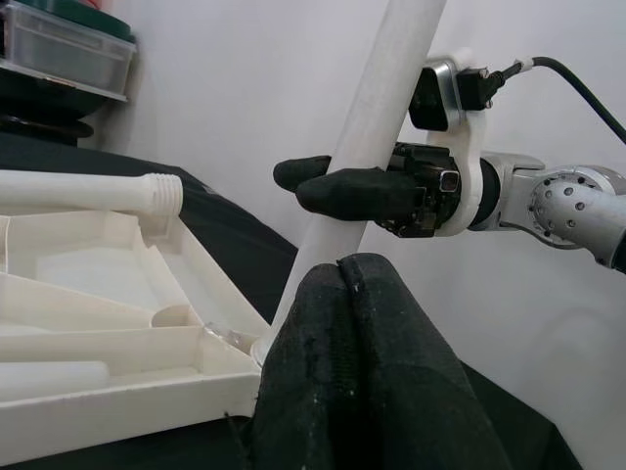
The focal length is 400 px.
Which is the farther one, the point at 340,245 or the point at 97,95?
the point at 97,95

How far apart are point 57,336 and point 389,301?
25.6 cm

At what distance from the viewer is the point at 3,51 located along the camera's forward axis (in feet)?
3.179

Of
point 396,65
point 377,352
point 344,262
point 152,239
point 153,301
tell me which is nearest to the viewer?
point 377,352

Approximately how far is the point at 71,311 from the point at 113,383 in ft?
0.214

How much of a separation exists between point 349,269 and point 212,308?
0.325 meters

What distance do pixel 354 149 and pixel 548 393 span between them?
348 mm

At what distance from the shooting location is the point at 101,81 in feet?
3.381

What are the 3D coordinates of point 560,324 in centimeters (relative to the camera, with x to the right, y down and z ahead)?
(24.4, 9.2, 40.6)

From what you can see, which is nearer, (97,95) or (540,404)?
(540,404)

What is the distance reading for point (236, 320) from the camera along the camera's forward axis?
1.169ft

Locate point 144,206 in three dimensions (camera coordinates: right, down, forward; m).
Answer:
(-0.199, -0.031, 0.453)

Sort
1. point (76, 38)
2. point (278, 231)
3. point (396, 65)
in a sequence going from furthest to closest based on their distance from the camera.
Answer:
point (76, 38)
point (278, 231)
point (396, 65)

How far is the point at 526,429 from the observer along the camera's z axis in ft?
1.322

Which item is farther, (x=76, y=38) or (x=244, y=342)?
(x=76, y=38)

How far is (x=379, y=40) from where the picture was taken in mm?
239

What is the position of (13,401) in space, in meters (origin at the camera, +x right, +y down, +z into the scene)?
(-0.141, 0.077, 0.184)

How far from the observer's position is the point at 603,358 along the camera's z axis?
38.3 centimetres

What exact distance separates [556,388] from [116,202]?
497mm

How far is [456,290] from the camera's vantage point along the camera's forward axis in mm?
475

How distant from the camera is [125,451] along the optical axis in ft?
0.718

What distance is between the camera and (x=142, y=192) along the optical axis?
0.450 meters

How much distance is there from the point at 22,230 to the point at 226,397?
0.253 metres
